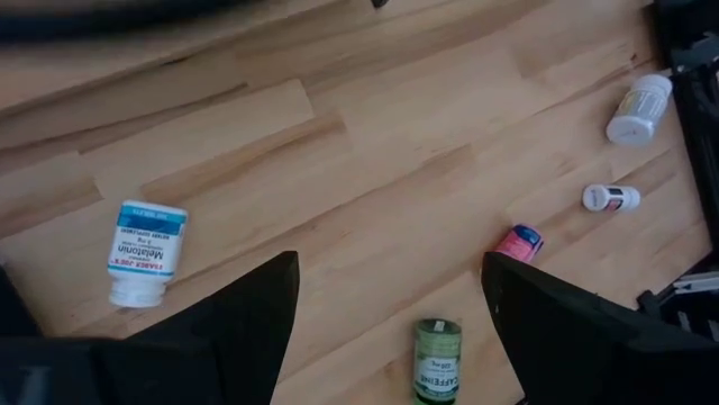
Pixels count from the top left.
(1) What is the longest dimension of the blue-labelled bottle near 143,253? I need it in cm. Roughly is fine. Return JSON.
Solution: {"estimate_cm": 8}
